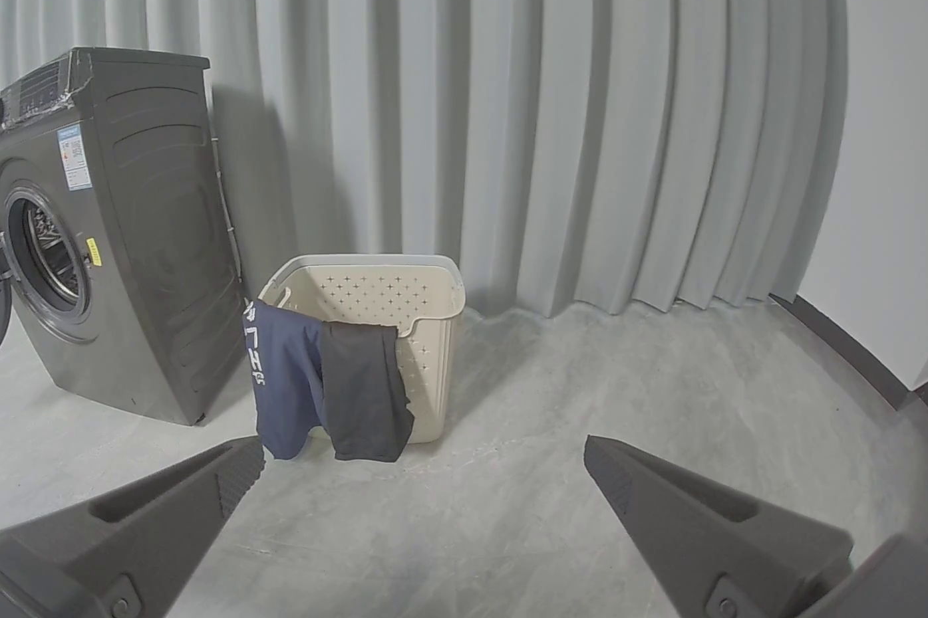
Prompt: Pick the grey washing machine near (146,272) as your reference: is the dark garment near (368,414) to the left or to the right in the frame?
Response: right

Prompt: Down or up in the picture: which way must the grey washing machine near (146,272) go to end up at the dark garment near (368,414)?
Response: down

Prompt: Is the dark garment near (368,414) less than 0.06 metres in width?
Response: no

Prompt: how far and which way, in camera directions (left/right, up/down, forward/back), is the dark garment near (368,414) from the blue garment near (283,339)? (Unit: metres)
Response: right by 0.137, down by 0.130, forward by 0.014

